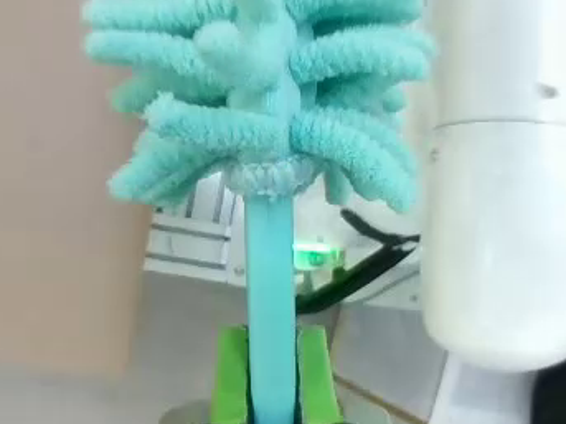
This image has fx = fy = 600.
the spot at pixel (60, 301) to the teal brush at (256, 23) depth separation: 33 cm
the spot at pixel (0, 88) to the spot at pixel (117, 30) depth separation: 31 cm
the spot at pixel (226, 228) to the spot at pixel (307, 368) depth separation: 50 cm
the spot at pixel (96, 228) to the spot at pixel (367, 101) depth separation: 33 cm
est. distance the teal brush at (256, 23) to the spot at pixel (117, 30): 3 cm
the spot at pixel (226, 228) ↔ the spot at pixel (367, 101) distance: 52 cm
